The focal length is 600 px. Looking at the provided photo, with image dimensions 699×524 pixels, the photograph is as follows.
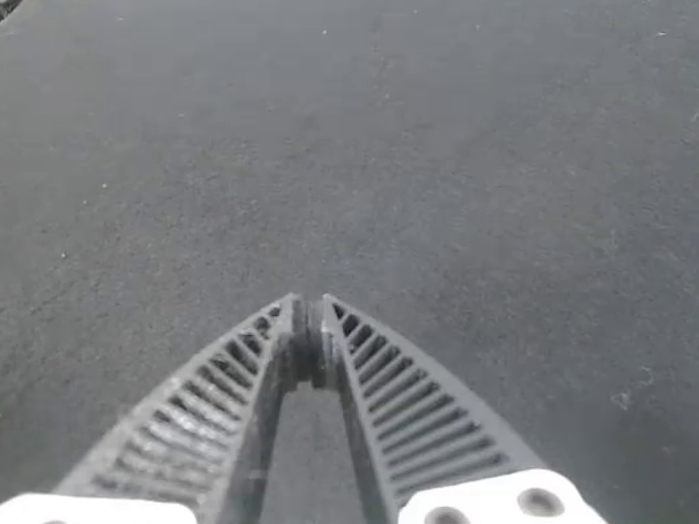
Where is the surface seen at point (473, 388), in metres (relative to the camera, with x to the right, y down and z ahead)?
(0.038, 0.039, 0.184)

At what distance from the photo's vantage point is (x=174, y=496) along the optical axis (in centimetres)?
8.6

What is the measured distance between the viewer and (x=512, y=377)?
182 mm

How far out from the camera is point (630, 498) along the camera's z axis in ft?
0.513

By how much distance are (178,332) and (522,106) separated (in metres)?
0.162

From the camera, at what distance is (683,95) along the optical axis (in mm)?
219

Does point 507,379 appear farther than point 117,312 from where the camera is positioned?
No

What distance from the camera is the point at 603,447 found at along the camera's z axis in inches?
6.48

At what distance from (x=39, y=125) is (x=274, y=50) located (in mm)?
134

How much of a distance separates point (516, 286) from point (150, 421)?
0.134 meters

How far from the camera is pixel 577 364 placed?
0.179 metres

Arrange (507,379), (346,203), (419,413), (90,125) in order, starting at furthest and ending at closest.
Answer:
(90,125)
(346,203)
(507,379)
(419,413)

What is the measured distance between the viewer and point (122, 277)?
251mm

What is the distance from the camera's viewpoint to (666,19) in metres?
0.242

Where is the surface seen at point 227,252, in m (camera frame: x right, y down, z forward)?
(-0.049, -0.004, 0.243)

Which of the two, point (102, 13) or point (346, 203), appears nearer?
point (346, 203)

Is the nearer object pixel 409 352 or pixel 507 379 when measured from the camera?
pixel 409 352

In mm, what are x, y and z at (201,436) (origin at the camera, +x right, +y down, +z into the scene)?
(-23, 27, 96)

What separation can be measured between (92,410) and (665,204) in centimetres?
21.3

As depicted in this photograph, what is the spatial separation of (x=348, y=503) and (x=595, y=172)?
141 mm

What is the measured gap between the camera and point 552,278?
0.642 feet

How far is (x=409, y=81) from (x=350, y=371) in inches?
7.31

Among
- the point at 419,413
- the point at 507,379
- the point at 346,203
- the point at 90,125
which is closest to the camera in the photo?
the point at 419,413
